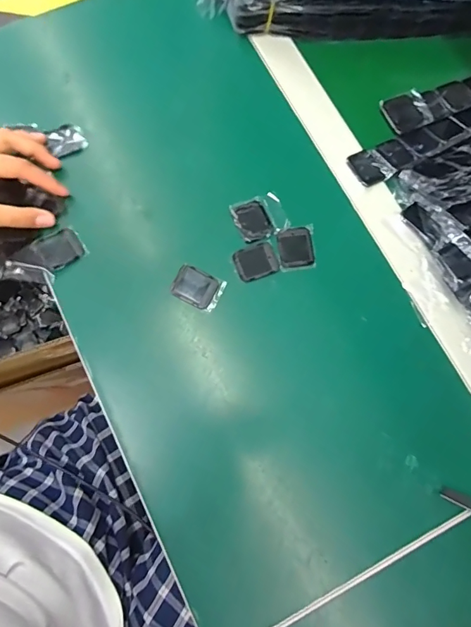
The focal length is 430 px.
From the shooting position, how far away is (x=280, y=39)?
0.481 m

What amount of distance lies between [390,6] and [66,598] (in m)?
0.676

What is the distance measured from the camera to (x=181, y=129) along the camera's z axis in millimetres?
914

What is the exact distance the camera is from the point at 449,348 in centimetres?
41.0

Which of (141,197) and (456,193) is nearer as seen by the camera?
(456,193)

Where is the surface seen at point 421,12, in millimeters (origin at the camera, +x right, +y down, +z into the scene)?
(201, -325, 464)

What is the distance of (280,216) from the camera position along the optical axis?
0.431 m

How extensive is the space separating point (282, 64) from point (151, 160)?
21.72 inches

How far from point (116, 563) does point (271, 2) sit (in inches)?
24.23

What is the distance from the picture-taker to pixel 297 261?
1.379 ft

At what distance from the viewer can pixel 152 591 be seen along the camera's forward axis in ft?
1.426

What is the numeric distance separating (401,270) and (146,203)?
29.43 inches

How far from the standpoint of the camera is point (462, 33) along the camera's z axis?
503 mm

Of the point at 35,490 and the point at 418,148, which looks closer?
the point at 418,148

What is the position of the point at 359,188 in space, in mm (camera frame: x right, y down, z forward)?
(127, -128, 441)

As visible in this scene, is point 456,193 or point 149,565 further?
point 149,565

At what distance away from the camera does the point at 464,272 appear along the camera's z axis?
1.270ft

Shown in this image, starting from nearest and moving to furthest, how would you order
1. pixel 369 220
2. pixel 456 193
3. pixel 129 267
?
pixel 456 193 < pixel 369 220 < pixel 129 267

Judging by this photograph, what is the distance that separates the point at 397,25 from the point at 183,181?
22.65 inches

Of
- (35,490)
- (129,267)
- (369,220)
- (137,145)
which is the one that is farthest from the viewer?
(129,267)

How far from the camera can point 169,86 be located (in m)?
0.872

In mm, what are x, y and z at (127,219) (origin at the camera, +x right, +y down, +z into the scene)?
(-267, -232, 1064)

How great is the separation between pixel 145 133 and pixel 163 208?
6.65 inches
